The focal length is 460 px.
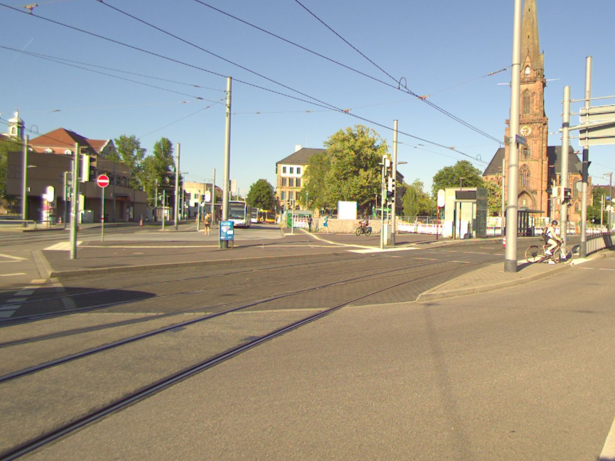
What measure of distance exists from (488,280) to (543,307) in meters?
2.58

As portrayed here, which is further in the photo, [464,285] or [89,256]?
[89,256]

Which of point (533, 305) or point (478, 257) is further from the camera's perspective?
point (478, 257)

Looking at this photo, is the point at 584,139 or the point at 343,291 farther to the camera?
the point at 584,139

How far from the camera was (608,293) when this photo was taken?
8.96 meters

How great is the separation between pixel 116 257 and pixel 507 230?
1220cm

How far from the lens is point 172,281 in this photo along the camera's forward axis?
10.9 m

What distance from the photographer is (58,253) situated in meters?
16.3

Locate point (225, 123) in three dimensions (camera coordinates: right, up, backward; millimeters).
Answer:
(-3736, 4800, -21961)

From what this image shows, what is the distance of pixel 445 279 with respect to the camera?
10.5 meters

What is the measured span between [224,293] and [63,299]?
106 inches

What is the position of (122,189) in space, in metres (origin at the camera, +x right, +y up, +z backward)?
(-22.67, 4.86, -60.36)

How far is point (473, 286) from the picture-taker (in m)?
9.72

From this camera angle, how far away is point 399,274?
40.9ft

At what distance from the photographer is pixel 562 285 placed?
9.95m

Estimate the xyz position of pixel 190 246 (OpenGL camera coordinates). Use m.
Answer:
(-5.23, -0.68, -21.82)

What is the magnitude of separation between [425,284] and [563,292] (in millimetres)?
3001

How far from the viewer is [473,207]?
123ft

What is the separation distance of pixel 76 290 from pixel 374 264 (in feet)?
28.5

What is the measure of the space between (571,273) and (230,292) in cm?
945

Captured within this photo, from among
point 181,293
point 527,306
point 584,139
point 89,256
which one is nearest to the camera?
point 527,306

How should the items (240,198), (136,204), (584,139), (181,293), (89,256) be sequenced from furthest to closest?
(136,204) → (240,198) → (584,139) → (89,256) → (181,293)

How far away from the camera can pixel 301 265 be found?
47.1ft
